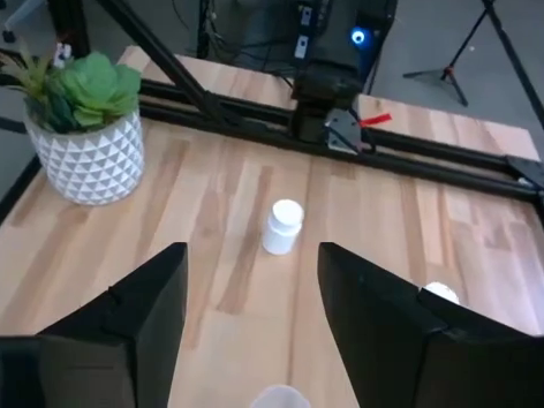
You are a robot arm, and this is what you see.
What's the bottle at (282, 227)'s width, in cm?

It measures about 3.9 cm.

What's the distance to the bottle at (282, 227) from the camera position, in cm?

Maybe 43.0 cm.

